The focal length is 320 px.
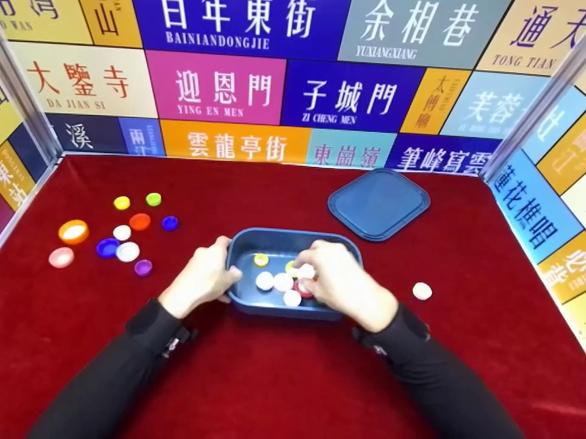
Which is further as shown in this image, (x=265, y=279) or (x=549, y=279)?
(x=549, y=279)

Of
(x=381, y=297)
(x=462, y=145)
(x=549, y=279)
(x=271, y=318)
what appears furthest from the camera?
(x=462, y=145)

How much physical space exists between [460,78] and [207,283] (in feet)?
2.379

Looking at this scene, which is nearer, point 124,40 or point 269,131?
point 124,40

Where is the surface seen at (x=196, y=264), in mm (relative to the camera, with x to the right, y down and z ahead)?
(-152, 70, 496)

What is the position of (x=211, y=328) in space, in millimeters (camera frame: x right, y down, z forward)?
(-142, 188, 543)

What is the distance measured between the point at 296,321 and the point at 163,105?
0.601 metres

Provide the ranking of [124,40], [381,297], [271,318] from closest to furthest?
[381,297] < [271,318] < [124,40]

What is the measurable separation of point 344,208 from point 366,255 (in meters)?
0.134

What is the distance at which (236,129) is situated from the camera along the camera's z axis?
83.7 centimetres

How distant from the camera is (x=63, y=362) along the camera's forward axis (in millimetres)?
479

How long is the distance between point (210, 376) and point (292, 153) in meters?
0.599

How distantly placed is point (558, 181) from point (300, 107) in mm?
612

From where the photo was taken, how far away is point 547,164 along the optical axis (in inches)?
32.10

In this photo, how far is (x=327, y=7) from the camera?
637 mm

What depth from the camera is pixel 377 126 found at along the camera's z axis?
0.857 meters

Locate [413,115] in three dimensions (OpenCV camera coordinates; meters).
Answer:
(0.300, -0.260, 0.840)

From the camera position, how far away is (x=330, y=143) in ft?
2.911

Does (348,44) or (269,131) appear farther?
(269,131)

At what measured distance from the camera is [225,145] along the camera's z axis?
2.838ft

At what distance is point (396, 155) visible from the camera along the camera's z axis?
3.071 feet

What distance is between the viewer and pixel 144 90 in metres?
0.741

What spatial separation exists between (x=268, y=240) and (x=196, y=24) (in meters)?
0.461
